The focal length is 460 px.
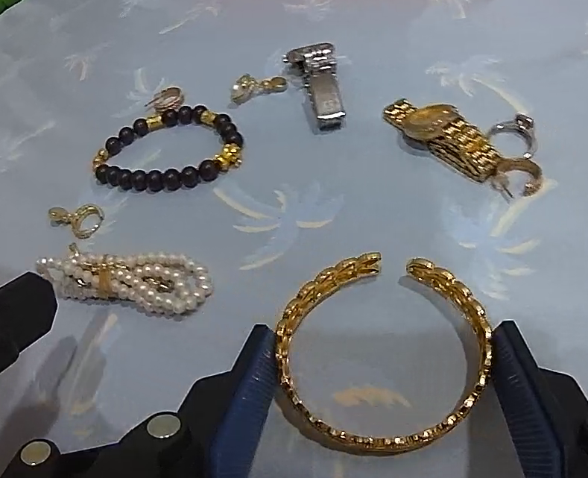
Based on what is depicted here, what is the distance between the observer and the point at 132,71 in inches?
10.33

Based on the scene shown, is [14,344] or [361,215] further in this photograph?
[361,215]

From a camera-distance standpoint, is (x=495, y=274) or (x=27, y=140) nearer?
(x=495, y=274)

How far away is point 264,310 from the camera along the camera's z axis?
145 mm

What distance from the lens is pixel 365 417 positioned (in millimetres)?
119

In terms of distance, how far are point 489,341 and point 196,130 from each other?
0.157 meters

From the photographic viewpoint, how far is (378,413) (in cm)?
11.9

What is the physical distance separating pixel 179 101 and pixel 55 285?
11.1 centimetres

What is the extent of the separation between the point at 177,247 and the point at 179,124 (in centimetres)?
7.5

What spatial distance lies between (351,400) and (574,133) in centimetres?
13.9

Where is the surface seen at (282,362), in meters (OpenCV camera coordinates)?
(-0.004, 0.034, 0.125)

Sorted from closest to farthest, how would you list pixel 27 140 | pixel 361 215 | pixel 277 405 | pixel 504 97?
pixel 277 405 < pixel 361 215 < pixel 504 97 < pixel 27 140

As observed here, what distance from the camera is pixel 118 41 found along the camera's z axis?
29.7 cm

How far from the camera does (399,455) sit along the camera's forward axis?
0.111m

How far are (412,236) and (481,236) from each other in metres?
0.023

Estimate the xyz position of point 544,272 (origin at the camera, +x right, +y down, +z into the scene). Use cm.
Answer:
(7.8, 1.1, 13.1)

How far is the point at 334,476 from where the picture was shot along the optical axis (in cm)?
11.1

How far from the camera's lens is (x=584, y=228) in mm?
136

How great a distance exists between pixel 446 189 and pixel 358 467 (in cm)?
10.0

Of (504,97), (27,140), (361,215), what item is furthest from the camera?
(27,140)

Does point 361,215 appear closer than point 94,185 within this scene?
Yes

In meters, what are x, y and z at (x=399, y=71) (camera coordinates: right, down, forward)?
(0.049, -0.080, 0.206)

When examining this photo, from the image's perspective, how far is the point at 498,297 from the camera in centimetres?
13.0
